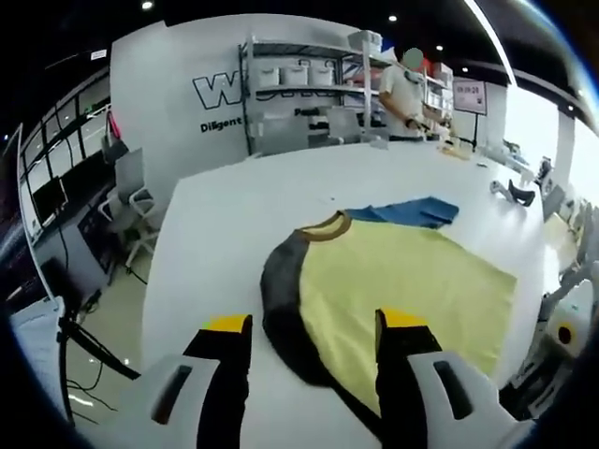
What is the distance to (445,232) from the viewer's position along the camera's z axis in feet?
1.224

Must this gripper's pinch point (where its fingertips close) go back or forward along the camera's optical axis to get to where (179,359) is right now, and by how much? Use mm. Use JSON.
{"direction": "back", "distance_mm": 70}

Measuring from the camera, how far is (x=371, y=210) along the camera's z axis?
1.489 feet

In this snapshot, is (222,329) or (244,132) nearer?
(222,329)

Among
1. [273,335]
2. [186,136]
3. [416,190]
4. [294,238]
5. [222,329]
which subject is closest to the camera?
[222,329]

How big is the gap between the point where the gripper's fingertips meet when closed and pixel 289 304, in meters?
0.135

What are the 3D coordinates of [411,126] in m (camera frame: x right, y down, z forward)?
(0.842, -0.767, 1.253)

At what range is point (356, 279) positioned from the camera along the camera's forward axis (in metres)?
0.295

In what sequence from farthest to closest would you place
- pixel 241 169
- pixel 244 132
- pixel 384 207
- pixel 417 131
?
pixel 244 132 → pixel 417 131 → pixel 241 169 → pixel 384 207

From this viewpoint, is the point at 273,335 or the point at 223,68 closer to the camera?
the point at 273,335

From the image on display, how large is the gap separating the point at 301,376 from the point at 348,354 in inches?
2.32

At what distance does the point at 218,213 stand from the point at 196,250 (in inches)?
5.89

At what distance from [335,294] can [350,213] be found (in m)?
0.225

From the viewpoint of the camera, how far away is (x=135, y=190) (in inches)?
50.16

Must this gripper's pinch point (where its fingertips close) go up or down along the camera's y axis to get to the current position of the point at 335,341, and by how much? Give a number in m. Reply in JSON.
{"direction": "down", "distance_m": 0.087}

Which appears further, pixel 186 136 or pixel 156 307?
pixel 186 136

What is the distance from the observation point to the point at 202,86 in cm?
174.5

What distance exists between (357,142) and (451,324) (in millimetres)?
2341

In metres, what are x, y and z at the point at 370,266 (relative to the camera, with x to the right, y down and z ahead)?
(0.111, 0.069, 0.315)

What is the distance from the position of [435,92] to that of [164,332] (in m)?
5.068

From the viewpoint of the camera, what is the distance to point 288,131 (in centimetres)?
182.1

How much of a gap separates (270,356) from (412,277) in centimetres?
24.5

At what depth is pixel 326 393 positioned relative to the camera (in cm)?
15.7

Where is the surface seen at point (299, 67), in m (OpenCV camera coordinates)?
(-0.043, -1.725, 1.685)

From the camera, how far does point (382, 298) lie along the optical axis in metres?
0.257

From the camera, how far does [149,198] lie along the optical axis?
1394mm

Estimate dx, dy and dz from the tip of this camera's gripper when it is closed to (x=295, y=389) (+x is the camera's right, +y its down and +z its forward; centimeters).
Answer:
(-0.7, 13.2, 3.8)
